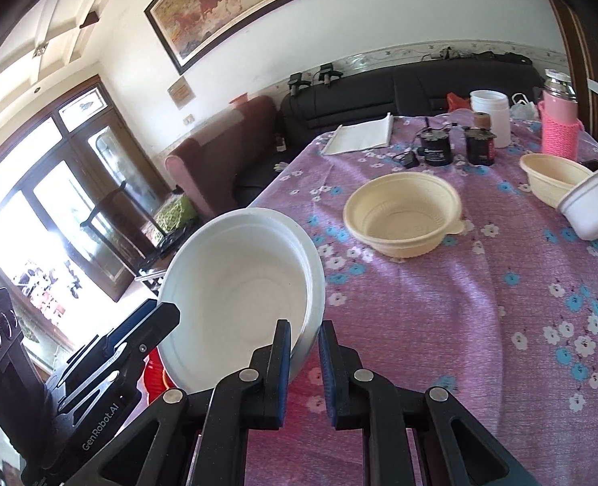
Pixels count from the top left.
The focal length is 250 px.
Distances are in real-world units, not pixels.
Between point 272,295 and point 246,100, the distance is 1859 mm.
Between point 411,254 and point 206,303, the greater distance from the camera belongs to point 411,254.
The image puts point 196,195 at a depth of 1352 mm.
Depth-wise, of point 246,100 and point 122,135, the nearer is point 246,100.
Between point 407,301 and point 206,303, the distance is 192 mm.
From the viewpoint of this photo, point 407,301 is 231 mm away.
